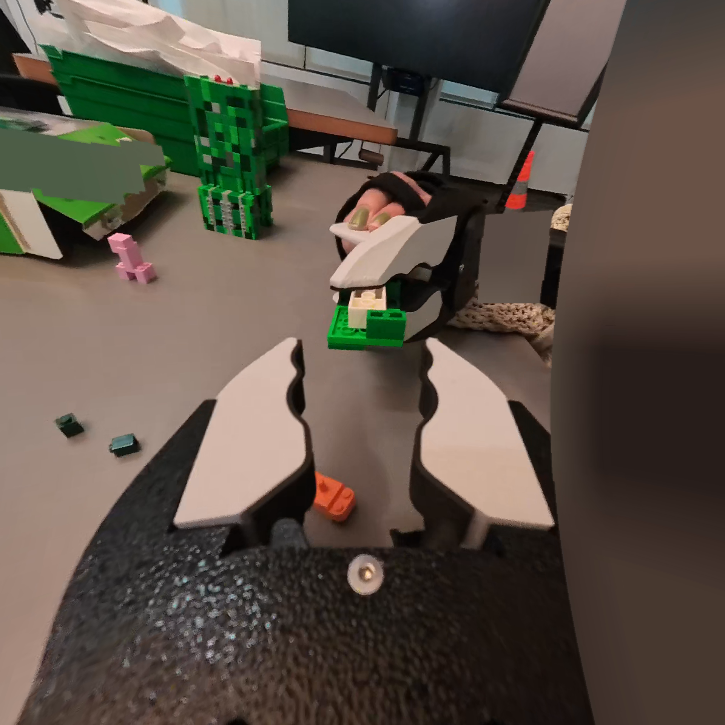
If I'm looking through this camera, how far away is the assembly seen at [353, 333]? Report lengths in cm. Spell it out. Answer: thirteen centimetres
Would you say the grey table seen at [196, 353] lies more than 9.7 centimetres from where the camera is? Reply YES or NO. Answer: YES
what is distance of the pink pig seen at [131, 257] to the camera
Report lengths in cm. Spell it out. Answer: twenty-seven centimetres
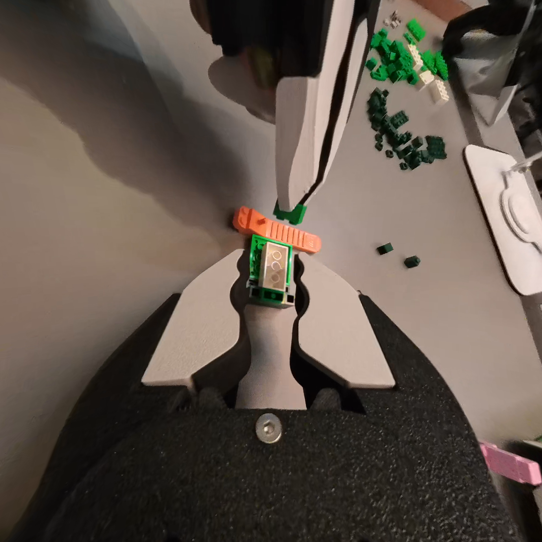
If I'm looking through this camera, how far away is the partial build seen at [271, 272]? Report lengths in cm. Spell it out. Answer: fifteen centimetres
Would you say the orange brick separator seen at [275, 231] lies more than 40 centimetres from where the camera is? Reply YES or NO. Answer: NO
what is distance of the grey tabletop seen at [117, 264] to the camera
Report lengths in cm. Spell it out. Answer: thirteen centimetres
